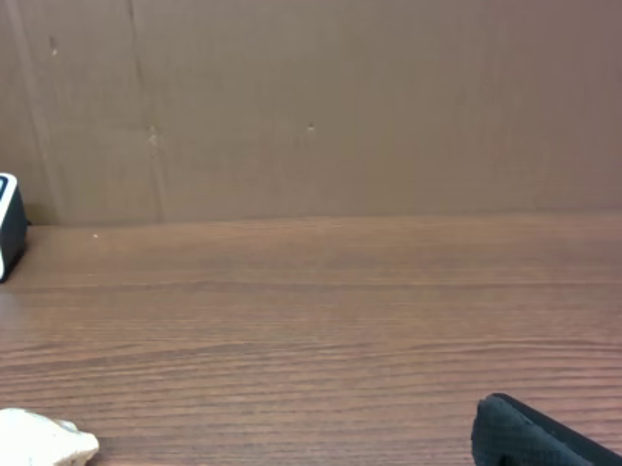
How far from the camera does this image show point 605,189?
630 mm

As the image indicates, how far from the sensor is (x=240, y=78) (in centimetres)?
55.6

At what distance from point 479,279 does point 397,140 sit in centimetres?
19.2

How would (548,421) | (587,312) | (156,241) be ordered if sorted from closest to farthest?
(548,421) → (587,312) → (156,241)

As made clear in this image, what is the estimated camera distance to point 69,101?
1.829 feet

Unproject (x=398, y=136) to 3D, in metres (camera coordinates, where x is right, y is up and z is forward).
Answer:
(0.099, 0.112, 0.592)

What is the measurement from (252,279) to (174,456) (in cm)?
21.8

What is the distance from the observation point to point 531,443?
83mm

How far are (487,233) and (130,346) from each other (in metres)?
0.400

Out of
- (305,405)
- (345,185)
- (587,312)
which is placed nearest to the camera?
(305,405)

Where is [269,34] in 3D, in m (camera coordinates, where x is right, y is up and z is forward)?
(-0.047, 0.217, 0.538)

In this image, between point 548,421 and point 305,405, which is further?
point 305,405

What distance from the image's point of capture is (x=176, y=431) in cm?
31.7

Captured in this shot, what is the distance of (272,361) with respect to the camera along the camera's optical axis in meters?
0.382

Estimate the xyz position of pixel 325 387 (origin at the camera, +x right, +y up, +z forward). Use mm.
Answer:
(9, -110, 357)

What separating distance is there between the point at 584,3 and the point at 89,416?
60.1 centimetres

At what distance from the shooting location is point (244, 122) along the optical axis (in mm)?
578

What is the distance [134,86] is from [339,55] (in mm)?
235

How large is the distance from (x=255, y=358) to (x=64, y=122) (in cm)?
39.2

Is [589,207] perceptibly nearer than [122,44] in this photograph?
No

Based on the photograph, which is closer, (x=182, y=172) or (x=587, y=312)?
(x=587, y=312)

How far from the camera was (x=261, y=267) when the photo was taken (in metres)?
0.515

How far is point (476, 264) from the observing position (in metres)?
0.519
